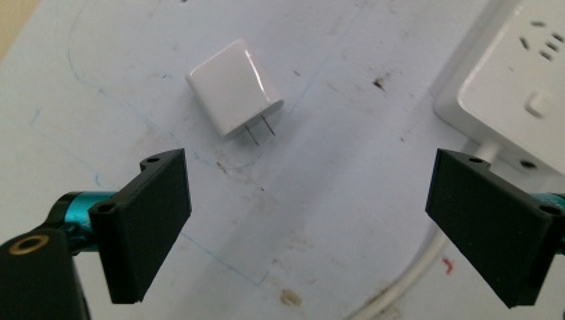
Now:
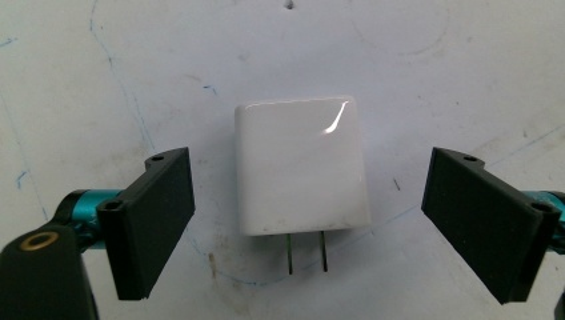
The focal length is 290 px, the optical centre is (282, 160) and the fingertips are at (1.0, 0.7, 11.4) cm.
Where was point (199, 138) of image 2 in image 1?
[177, 106]
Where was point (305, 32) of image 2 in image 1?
[201, 12]
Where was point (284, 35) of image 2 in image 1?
[190, 20]
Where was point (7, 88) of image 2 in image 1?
[57, 138]
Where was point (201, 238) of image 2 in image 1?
[208, 157]
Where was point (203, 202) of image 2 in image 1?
[198, 139]
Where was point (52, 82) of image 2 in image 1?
[78, 121]
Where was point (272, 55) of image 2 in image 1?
[190, 36]
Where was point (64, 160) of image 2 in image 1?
[113, 158]
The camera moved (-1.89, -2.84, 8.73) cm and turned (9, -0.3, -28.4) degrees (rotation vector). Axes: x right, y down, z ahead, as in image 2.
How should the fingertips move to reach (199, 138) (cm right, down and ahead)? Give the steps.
Match in image 1: (177, 106)
Lens distortion: small
Without the rotation = (177, 106) rotated by (-9, 0.3, 28.4) degrees = (208, 109)
Shift in y = 109 − 138 = -29 px
Pixels from centre = 109 − 160 = -51 px
Depth = (focal length × move down − pixels from centre × move ahead) ÷ shift = (290 × (-2.84) − (-51) × 8.73) ÷ (-29) = (-823.6 − (-445.23)) ÷ (-29) = -378.37 ÷ (-29) = 13.0 cm
Right of the camera = (x − centre x) × depth ÷ focal length = (199 − 282) × 13.0 ÷ 290 = -3.7 cm
Down from the camera = (y − centre y) × depth ÷ focal length = (138 − 160) × 13.0 ÷ 290 = -1.0 cm
From the fingertips = (right, down, depth) − fingertips = (-3.7, -1.0, 13.0) − (1.0, 0.7, 11.4) = (-4.7, -1.7, 1.6) cm
Between the fingers? no
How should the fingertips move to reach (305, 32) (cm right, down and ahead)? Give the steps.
Match in image 1: (201, 12)
Lens distortion: small
Without the rotation = (201, 12) rotated by (-9, 0.3, 28.4) degrees = (272, 46)
Shift in x = 272 − 305 = -33 px
Pixels from centre = 272 − 282 = -10 px
Depth = (focal length × move right − pixels from centre × move ahead) ÷ shift = (290 × (-1.89) − (-10) × 8.73) ÷ (-33) = (-548.1 − (-87.3)) ÷ (-33) = -460.8 ÷ (-33) = 14.0 cm
Right of the camera = (x − centre x) × depth ÷ focal length = (305 − 282) × 14.0 ÷ 290 = 1.1 cm
Down from the camera = (y − centre y) × depth ÷ focal length = (32 − 160) × 14.0 ÷ 290 = -6.2 cm
From the fingertips = (right, down, depth) − fingertips = (1.1, -6.2, 14.0) − (1.0, 0.7, 11.4) = (0.1, -6.9, 2.6) cm
Between the fingers? no
